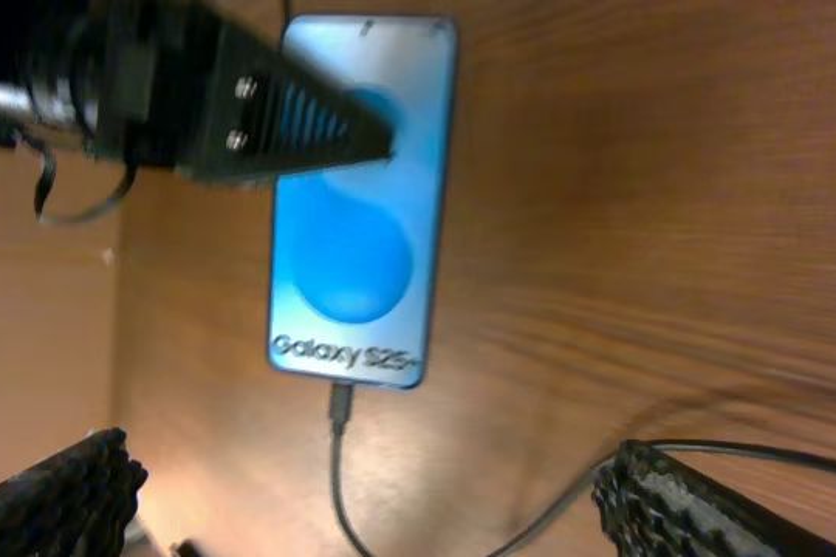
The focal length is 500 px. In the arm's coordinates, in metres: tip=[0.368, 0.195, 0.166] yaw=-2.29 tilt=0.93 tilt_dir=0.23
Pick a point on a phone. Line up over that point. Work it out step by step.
Phone: at (356, 214)
Going straight down, the gripper lands at: (682, 376)
Gap right in the picture ≈ -0.092 m
Gap up in the picture ≈ 0.068 m
Picture right, in the arm's axes = (cos(yaw), sin(yaw)) = (cos(-2.29), sin(-2.29)) = (-0.659, -0.752)
Picture up, in the arm's axes = (-sin(yaw), cos(yaw)) = (0.752, -0.659)
Move = gap right × picture right + gap up × picture up = -0.092 × (-0.659, -0.752) + 0.068 × (0.752, -0.659) = (0.112, 0.024) m
Target = tip + move = (0.368, 0.195) + (0.112, 0.024) = (0.480, 0.219) m
Length of the move = √(0.112² + 0.024²) = 0.115 m
Lined up to begin with (within 0.02 m)? 0.115 ≥ 0.02, so no
